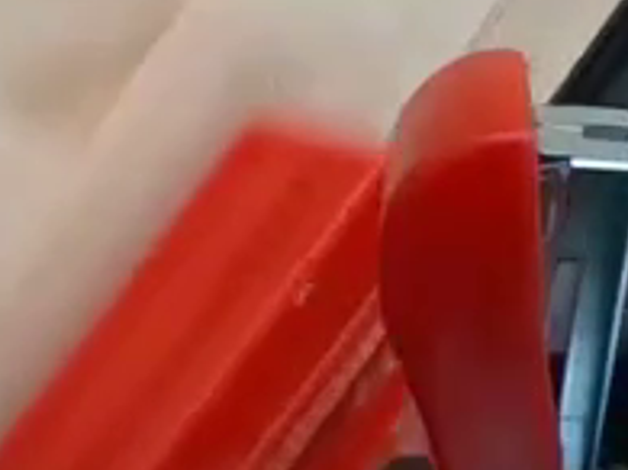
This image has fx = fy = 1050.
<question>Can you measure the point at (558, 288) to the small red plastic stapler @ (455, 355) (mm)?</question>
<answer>10 millimeters</answer>
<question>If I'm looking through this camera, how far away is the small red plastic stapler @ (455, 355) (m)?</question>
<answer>0.073 meters</answer>
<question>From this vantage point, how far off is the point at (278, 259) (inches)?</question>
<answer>9.5 inches</answer>
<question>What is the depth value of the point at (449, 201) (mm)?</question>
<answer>68 millimeters</answer>
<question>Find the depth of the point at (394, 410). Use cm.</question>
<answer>33.1 centimeters</answer>
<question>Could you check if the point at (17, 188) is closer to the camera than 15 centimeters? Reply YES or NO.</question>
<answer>NO</answer>
